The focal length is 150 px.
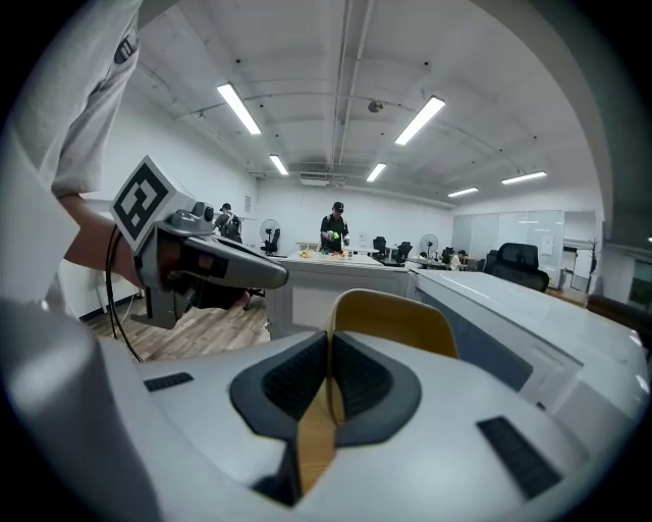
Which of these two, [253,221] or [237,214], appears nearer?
[237,214]

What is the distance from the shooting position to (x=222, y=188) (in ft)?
10.900

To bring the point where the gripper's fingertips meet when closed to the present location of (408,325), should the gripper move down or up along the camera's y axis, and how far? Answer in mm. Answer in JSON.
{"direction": "down", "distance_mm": 27}

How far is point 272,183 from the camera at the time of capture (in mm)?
5065

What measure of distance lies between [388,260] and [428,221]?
2295 mm

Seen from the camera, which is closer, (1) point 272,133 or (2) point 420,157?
(1) point 272,133

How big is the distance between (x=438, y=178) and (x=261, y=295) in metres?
6.617

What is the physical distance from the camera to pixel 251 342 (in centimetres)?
128.3

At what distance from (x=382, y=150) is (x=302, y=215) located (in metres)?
3.299

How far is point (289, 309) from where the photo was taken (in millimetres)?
372

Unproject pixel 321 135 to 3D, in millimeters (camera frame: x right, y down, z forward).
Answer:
(-234, -2776, 2985)

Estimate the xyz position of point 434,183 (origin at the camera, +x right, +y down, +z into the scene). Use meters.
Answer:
(3.935, -2.786, 4.893)

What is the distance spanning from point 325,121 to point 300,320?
11.647ft

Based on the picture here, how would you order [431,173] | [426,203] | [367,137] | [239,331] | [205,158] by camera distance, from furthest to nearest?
[426,203]
[431,173]
[367,137]
[205,158]
[239,331]

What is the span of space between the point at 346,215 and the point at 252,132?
3.907 meters

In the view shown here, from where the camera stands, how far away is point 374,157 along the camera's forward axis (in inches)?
164.37

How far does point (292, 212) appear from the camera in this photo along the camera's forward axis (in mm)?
5213

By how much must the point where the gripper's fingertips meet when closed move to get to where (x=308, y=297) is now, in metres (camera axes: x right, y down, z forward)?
(-0.050, 0.049, 0.259)

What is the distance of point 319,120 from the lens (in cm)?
249.0

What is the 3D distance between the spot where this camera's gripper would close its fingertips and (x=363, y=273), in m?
0.244

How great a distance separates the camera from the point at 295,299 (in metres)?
0.369

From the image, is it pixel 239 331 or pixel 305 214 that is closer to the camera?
pixel 239 331

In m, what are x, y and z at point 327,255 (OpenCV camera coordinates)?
(-0.055, -0.006, 2.114)

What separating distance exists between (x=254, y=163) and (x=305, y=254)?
409.5cm

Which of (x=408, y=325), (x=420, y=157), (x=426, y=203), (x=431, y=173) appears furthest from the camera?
(x=426, y=203)

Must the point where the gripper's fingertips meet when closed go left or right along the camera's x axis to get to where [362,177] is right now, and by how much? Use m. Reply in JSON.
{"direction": "right", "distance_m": 1.009}

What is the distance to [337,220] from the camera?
7.640ft
